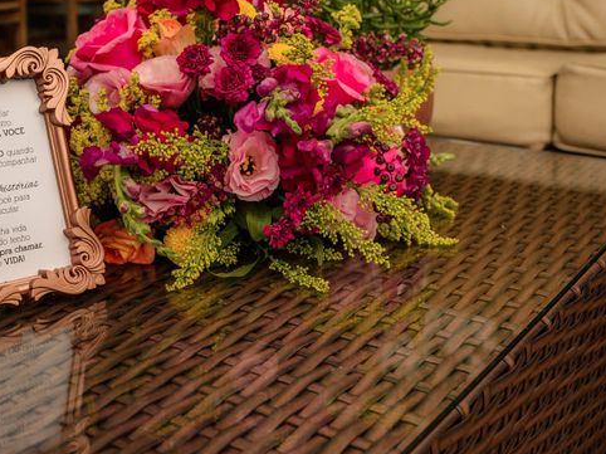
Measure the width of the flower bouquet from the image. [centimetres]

35.2

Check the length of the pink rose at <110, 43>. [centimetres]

6.8

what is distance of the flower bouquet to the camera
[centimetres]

109.0

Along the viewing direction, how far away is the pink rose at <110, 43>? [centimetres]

113.6

